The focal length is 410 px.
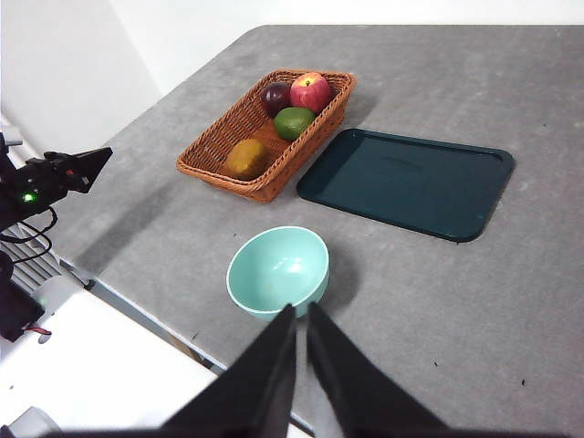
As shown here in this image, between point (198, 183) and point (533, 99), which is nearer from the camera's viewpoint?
point (533, 99)

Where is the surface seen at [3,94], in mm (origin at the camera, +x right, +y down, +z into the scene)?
(-927, -387, 1287)

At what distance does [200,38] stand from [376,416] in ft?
4.705

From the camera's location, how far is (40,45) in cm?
132.7

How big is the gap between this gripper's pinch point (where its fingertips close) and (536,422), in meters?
0.322

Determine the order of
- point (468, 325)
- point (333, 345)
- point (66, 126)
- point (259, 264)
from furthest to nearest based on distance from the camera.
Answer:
point (66, 126)
point (259, 264)
point (468, 325)
point (333, 345)

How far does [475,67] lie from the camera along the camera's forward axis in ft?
2.327

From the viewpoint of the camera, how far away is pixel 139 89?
5.373 ft

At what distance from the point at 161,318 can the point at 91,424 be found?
134 mm

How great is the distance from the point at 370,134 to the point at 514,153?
20.6 centimetres

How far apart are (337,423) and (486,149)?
0.556 meters

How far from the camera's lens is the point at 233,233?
0.596m

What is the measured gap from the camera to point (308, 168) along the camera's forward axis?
643 millimetres

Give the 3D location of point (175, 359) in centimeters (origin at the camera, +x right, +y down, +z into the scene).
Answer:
(-14.4, 16.5, 48.1)

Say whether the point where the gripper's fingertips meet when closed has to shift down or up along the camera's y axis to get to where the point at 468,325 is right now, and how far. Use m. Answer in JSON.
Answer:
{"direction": "down", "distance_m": 0.077}

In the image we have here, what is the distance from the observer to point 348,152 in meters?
0.642

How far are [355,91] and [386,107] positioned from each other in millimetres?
88

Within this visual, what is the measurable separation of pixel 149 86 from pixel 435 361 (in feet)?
5.279

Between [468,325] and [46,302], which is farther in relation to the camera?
[46,302]

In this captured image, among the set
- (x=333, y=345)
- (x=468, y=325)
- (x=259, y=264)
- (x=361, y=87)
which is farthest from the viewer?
(x=361, y=87)

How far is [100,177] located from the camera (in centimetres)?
80.6

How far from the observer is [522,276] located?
430mm

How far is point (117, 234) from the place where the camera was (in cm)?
66.9

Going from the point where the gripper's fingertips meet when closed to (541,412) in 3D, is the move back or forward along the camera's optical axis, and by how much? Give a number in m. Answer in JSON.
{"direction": "forward", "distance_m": 0.220}

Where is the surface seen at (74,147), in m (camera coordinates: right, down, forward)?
(-0.819, -0.257, 1.508)

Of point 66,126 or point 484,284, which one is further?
point 66,126

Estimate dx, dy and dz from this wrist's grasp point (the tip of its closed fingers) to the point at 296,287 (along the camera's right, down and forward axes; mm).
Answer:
(-5, 53, 360)
